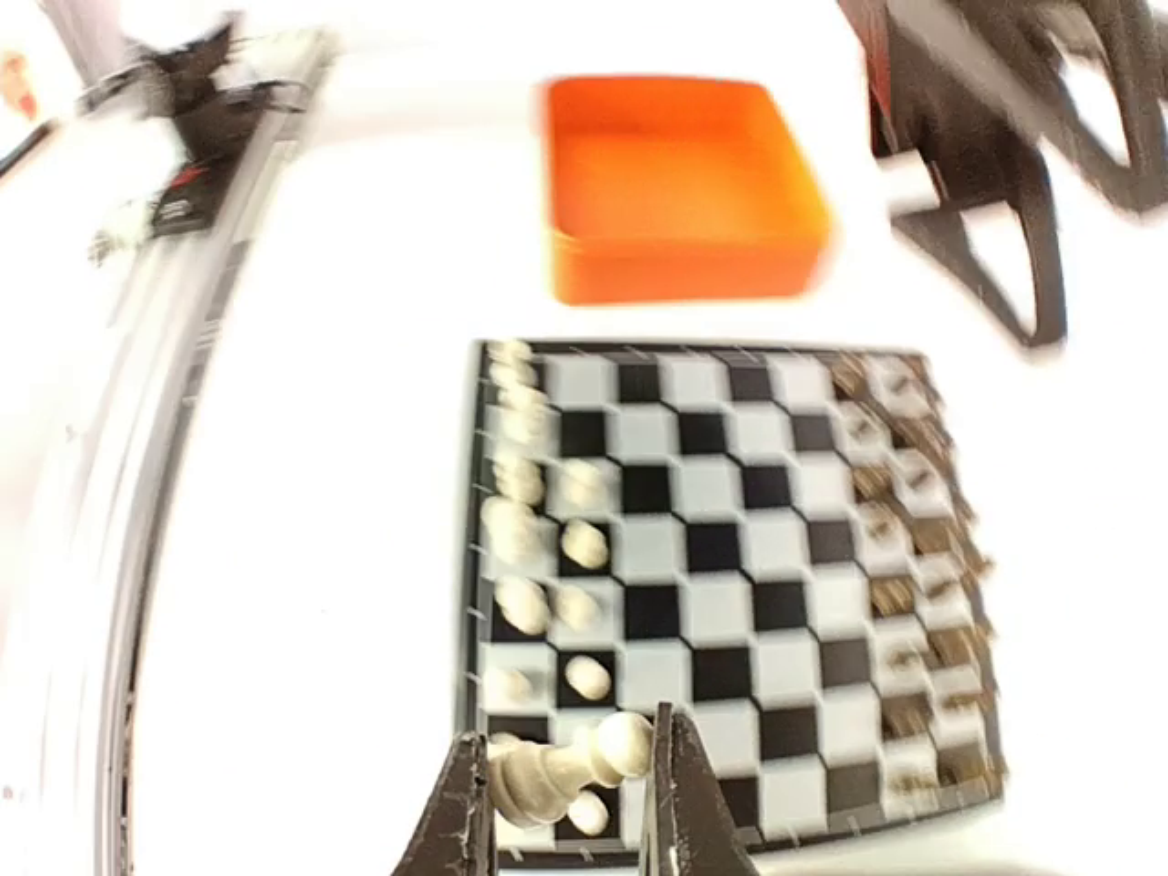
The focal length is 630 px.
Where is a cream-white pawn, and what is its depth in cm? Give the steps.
Position in the image: (581, 542)
Opposite edges: (564, 534), (607, 555)
Span in the image = √((607 - 564)² + (555 - 534)²) = 48 px
Physical span ≈ 2.3 cm
Distance = focal length × physical span / span in the image = 630 × 2.3 / 48 = 30.2 cm
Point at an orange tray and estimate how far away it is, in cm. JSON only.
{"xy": [687, 199], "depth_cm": 43.3}
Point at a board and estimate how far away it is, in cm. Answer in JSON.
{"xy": [789, 583], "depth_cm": 29.5}
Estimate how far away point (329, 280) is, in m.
0.400
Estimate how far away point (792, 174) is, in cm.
39.8
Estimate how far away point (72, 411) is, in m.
0.341
